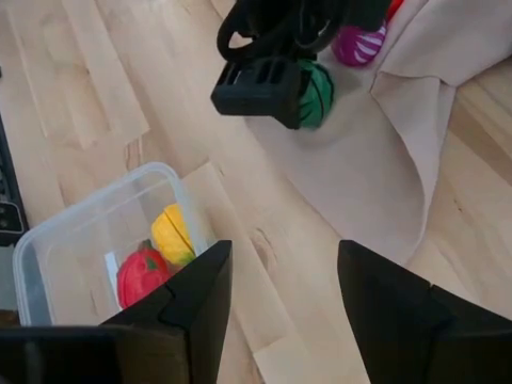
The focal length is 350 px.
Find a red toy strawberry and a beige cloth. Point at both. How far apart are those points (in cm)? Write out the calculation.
Red toy strawberry: at (143, 272), depth ~ 31.1 cm
Beige cloth: at (361, 164), depth ~ 32.3 cm
Gap in the image plane ~ 22.2 cm
Depth gap = 32.3 - 31.1 = 1.2 cm
Distance = sqrt(gap in the image plane**2 + depth gap**2) = sqrt(22.2**2 + 1.2**2) = 22.2 cm
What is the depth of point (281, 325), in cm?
31.0
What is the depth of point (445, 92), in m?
0.316
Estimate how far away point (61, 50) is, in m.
0.490
